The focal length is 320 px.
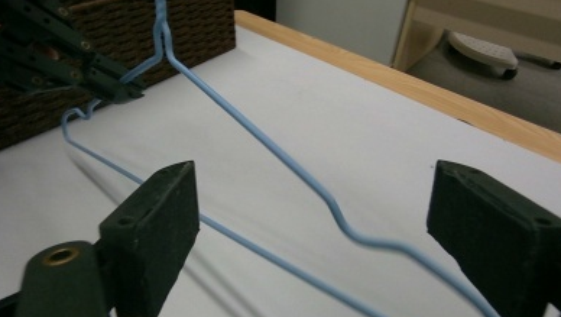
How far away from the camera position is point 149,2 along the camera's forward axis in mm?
397

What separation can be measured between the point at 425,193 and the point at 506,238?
271 mm

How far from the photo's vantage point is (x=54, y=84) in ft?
0.664

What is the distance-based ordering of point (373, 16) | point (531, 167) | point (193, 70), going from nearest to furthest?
point (531, 167), point (193, 70), point (373, 16)

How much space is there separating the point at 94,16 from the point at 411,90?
438 mm

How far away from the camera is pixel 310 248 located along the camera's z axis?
0.275 metres

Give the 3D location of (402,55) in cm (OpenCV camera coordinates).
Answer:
(57.7, -48.5, 147.1)

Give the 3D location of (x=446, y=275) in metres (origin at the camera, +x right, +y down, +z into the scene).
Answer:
(0.133, 0.094, 0.249)

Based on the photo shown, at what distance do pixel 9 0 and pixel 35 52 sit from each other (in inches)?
1.14

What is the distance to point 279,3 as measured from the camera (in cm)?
168.6

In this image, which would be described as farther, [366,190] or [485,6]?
[485,6]

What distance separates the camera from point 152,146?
0.367 metres

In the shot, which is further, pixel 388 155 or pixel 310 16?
pixel 310 16

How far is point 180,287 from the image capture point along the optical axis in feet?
0.823

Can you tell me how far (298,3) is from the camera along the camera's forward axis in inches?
63.61

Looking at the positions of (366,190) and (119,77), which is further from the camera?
(366,190)

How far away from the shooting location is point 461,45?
1.626m

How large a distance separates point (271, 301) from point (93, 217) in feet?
0.613

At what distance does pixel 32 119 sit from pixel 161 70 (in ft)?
0.544

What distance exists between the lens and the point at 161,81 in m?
0.466

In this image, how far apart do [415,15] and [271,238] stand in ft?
4.539

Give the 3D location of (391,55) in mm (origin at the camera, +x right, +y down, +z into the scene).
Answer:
(522, -485, 1471)

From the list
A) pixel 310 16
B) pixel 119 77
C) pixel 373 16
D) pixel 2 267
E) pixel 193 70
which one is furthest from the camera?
pixel 310 16
